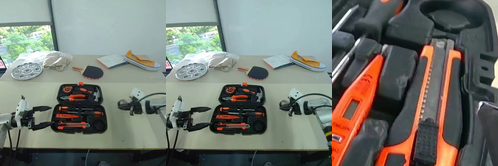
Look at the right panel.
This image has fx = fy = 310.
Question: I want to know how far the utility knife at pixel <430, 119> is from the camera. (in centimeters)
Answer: 17.8 cm

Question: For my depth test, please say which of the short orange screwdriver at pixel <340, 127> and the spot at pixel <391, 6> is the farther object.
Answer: The spot at pixel <391, 6>

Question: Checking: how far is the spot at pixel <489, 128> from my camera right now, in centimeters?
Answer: 10.3 cm

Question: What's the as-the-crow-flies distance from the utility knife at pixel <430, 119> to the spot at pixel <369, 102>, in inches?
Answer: 1.4 in

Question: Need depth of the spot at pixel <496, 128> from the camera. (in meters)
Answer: 0.099 m

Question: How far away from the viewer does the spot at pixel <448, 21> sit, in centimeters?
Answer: 28.6 cm

